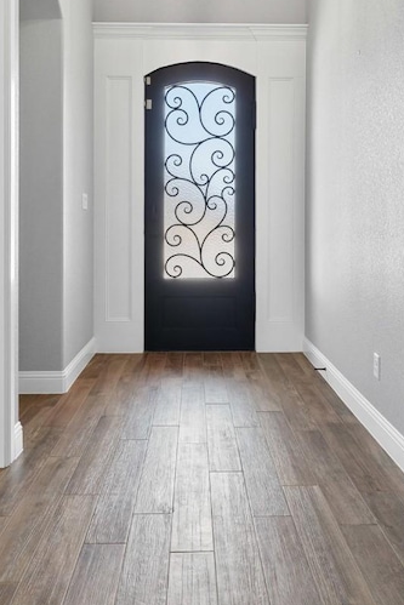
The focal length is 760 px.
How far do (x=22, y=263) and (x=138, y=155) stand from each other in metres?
1.63

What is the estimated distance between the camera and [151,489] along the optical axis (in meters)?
2.99

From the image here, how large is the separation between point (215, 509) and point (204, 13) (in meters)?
4.09

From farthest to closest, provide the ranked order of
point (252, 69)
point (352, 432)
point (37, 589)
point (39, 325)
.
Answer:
point (252, 69)
point (39, 325)
point (352, 432)
point (37, 589)

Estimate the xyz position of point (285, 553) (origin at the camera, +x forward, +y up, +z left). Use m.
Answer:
(2.43, -0.77, -0.26)

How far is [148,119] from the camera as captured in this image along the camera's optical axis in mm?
5688

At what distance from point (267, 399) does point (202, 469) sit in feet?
4.11

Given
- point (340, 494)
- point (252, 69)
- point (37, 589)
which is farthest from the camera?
point (252, 69)

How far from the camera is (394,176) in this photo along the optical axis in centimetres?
323

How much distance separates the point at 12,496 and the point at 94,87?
11.7 ft

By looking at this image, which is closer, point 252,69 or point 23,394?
point 23,394

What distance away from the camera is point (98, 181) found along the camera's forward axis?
18.7ft

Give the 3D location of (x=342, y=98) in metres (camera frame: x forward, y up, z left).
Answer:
(4.32, 1.18, -0.82)

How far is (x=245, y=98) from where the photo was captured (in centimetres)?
570

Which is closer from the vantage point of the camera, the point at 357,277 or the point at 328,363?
the point at 357,277

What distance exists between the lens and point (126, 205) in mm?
5722

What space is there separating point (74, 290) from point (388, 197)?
230 cm

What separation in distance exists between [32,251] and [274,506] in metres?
2.27

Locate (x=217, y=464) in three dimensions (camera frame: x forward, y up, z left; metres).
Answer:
(3.27, -0.68, -0.07)

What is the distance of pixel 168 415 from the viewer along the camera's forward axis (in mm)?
4067

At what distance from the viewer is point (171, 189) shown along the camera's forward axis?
5.74m

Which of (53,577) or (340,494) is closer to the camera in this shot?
(53,577)

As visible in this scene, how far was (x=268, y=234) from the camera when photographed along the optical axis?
578cm
